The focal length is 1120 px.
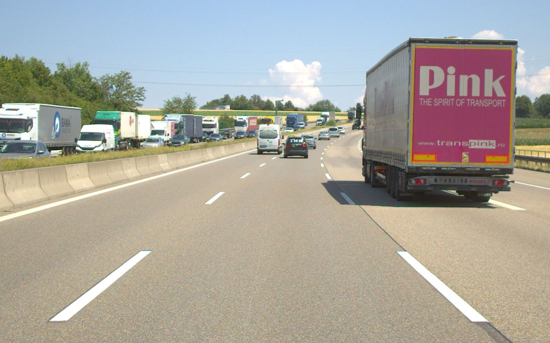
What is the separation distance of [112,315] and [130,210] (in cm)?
1454

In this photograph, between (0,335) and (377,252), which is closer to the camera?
(0,335)

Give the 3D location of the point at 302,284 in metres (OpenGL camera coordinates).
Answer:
(0.30, -1.22, -12.28)

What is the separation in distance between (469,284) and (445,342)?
3.66 m

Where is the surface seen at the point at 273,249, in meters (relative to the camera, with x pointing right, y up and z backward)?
(-0.02, -1.12, -16.10)

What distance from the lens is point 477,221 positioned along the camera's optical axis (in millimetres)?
22156

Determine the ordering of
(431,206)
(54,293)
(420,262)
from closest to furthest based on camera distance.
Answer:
(54,293) < (420,262) < (431,206)

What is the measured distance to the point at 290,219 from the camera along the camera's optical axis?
2231 cm

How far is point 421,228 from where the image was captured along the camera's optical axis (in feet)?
66.5

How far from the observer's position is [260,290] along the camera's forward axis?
11.9m

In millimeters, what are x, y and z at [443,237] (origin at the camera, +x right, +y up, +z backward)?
(2793, -1079, -18590)

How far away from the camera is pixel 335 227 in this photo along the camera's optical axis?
2031 centimetres

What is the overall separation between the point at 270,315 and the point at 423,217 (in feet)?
44.5

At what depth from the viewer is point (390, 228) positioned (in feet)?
66.2

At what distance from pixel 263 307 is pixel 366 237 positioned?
8.03m

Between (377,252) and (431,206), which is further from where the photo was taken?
(431,206)

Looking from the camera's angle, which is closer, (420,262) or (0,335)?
(0,335)

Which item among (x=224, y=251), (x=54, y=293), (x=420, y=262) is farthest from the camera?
(x=224, y=251)

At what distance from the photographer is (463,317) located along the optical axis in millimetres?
9971

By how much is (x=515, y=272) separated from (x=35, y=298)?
5.88 meters

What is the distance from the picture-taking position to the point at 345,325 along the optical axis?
377 inches

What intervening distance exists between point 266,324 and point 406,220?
42.3ft

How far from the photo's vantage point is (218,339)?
8751 mm
